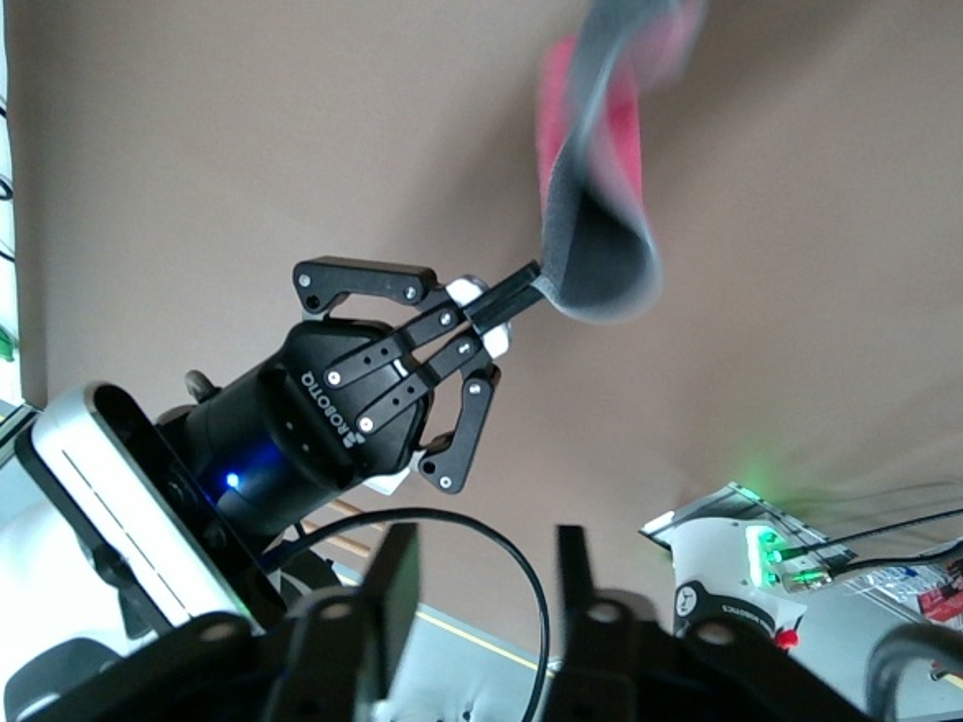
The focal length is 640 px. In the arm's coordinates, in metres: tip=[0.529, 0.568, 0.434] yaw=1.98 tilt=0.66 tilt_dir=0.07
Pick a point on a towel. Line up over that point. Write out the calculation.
Towel: at (602, 180)
Spot straight below the gripper: (600, 199)
Offset right in the picture: about 0.000 m
Offset up in the picture: about 0.008 m
Picture right, in the arm's axes = (cos(yaw), sin(yaw)) = (cos(1.98), sin(1.98)) = (-0.398, 0.917)
Picture up, in the arm's axes = (-sin(yaw), cos(yaw)) = (-0.917, -0.398)
Move = offset right * picture right + offset up * picture up = 0.000 * (-0.398, 0.917) + 0.008 * (-0.917, -0.398) = (-0.007, -0.003) m
Target = tip + move = (0.529, 0.568) + (-0.007, -0.003) = (0.522, 0.565) m
Distance to move = sqrt((-0.007)^2 + (-0.003)^2) = 0.008 m
Lined up to begin with (within 0.02 m)? 0.008 < 0.02, so yes
